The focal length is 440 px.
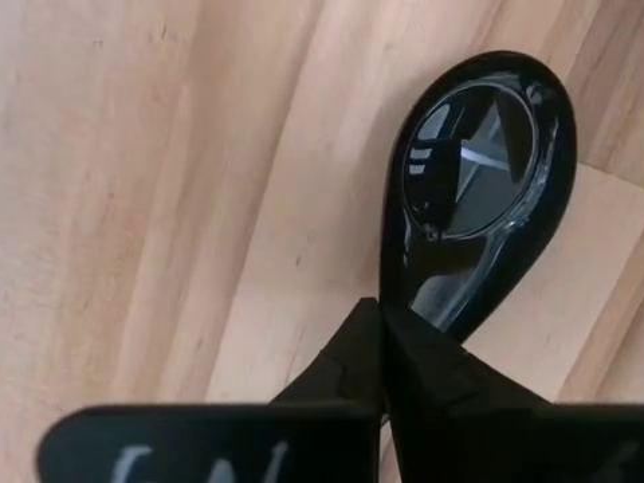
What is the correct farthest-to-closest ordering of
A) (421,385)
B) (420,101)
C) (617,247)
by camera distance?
1. (617,247)
2. (420,101)
3. (421,385)

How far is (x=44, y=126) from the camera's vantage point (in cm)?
9.8

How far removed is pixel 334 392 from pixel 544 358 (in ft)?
0.336

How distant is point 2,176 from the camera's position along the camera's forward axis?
99 millimetres

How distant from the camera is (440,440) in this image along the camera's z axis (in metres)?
0.060

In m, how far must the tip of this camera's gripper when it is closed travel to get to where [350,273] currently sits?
0.016

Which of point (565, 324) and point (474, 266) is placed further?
point (565, 324)

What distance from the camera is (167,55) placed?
0.097 metres

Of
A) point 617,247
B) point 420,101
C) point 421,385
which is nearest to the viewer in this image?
point 421,385

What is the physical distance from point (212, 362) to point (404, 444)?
0.196 ft

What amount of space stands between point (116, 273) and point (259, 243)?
3.6cm

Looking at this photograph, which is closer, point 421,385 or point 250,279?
point 421,385

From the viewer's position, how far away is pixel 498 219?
108 millimetres

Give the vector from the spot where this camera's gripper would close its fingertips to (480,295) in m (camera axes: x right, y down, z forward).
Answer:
(0.027, -0.006, 0.004)

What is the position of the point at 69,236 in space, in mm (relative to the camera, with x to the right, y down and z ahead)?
(-59, -1, 105)

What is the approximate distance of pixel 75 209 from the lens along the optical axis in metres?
0.103

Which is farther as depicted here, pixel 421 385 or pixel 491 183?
pixel 491 183

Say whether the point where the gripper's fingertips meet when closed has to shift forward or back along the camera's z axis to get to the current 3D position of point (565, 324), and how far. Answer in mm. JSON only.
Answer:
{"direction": "forward", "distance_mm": 23}

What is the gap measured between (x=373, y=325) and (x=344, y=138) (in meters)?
0.047

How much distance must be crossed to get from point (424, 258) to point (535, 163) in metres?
0.036

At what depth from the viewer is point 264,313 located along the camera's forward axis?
11.8 cm

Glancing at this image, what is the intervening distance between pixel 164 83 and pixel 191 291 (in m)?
0.050

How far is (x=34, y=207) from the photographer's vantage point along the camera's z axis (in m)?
0.102

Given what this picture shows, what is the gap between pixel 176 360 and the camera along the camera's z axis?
0.118m

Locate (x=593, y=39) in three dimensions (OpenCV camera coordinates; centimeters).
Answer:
(7.0, -5.2, 10.8)

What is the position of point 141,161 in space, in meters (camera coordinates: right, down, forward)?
(-0.042, -0.018, 0.103)

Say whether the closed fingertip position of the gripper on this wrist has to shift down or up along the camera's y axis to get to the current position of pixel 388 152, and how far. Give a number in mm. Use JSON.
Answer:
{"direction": "up", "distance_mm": 43}
